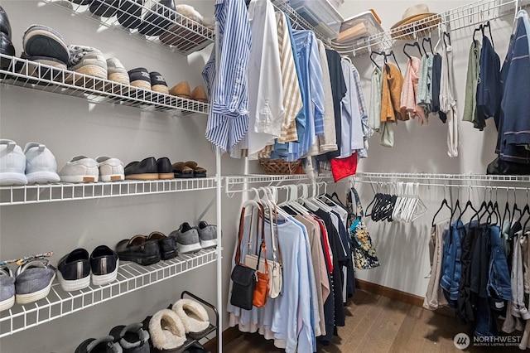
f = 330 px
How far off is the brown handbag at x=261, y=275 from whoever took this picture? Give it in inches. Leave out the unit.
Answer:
70.0
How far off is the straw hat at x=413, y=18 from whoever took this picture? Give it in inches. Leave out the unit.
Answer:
92.2
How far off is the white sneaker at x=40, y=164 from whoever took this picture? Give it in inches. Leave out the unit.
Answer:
44.7
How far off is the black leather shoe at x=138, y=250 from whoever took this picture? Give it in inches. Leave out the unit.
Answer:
58.2
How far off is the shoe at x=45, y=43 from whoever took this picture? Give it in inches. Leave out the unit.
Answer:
44.7
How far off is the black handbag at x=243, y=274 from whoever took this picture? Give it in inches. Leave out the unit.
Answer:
70.2
